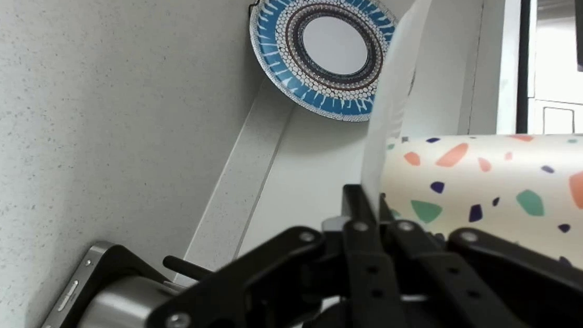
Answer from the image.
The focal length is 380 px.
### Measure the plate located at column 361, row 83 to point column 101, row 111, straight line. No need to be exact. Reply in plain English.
The actual distance between the plate located at column 361, row 83 and point column 101, row 111 is close to 23 in.

